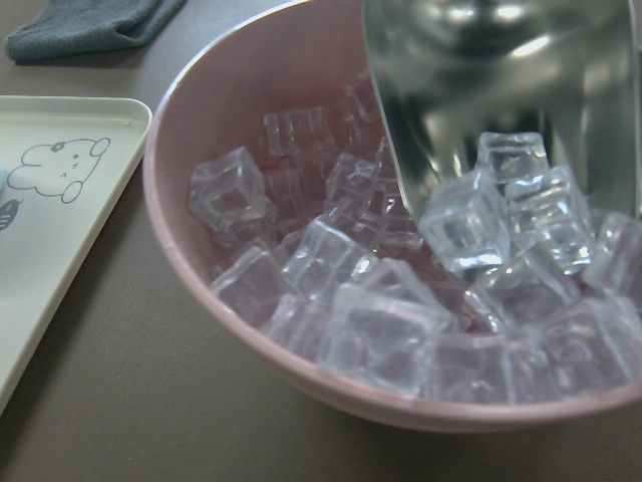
Given the spot at column 585, row 41 and the spot at column 20, row 103, the farther one from the lens is the spot at column 20, row 103.
The range from the camera to the spot at column 127, row 130 is 33 centimetres.
Measured point to point, the spot at column 255, row 51 and the spot at column 31, row 158 are 21 centimetres apart.
Out of the spot at column 605, row 389 and the spot at column 31, row 158, the one further from the camera is the spot at column 31, row 158.
The spot at column 362, row 385 appears at a camera distance of 9 centimetres.
